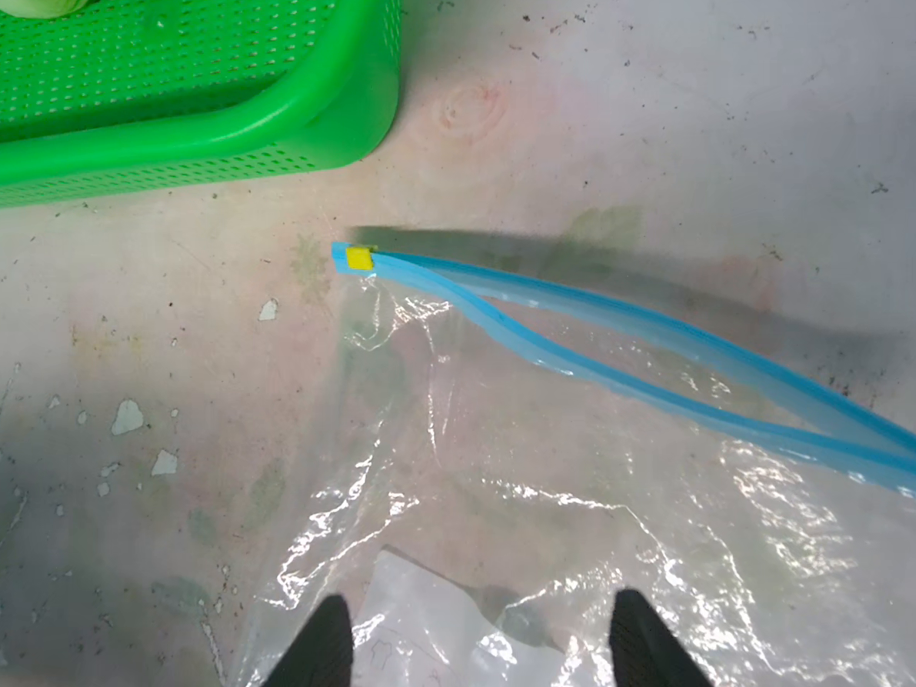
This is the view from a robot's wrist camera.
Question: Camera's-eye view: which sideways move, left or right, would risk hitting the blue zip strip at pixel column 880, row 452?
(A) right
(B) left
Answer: A

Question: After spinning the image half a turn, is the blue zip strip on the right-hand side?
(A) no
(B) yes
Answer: A

